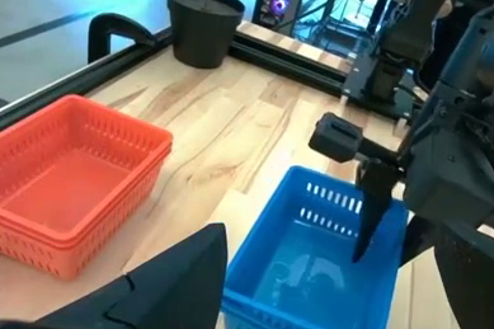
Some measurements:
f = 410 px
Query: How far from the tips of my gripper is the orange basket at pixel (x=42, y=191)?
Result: About 14.1 in.
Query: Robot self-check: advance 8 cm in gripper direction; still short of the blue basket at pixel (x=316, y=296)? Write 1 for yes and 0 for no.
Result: 1
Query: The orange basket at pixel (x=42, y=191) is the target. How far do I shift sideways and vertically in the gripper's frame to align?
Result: Left: 9.5 in and down: 3.6 in.
